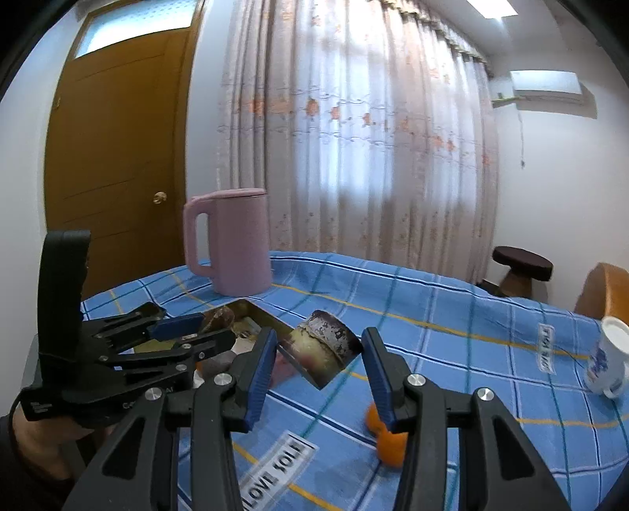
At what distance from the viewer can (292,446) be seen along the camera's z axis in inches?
7.22

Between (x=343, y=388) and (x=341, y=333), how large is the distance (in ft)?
0.61

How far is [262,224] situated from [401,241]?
1141 mm

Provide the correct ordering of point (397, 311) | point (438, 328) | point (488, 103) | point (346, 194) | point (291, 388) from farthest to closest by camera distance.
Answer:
1. point (488, 103)
2. point (346, 194)
3. point (397, 311)
4. point (438, 328)
5. point (291, 388)

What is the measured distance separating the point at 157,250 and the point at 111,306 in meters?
0.72

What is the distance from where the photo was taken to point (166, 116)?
31.12 inches

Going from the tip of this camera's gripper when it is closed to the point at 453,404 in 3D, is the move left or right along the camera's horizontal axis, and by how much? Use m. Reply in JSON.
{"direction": "right", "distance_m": 0.047}

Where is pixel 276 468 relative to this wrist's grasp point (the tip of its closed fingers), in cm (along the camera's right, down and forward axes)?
(-3.7, 13.9, 3.0)

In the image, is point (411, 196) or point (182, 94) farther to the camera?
point (411, 196)

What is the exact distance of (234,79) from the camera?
76.9cm

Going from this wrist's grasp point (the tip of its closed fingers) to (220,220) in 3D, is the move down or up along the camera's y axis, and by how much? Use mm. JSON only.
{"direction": "up", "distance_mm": 134}

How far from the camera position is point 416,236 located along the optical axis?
1477mm

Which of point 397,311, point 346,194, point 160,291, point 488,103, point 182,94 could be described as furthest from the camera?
point 488,103

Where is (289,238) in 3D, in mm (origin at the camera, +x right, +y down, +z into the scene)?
(-134, -153, 1149)

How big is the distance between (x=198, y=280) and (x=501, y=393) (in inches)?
24.12

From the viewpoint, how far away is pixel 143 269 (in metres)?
0.94

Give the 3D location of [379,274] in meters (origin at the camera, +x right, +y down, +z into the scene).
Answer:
(0.122, 0.008, 0.458)

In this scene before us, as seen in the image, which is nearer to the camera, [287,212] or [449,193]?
[287,212]

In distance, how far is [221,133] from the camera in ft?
2.75

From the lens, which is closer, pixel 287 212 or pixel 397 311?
pixel 397 311

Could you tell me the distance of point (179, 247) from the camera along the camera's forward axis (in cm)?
103.9

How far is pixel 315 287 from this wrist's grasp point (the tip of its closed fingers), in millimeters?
368

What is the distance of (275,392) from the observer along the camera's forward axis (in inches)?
9.99

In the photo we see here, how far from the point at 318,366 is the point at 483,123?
2.53 metres

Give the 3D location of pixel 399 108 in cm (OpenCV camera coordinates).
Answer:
(49.5, -97.9, 115.4)

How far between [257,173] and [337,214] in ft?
1.60

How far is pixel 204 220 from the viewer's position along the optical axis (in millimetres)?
1026
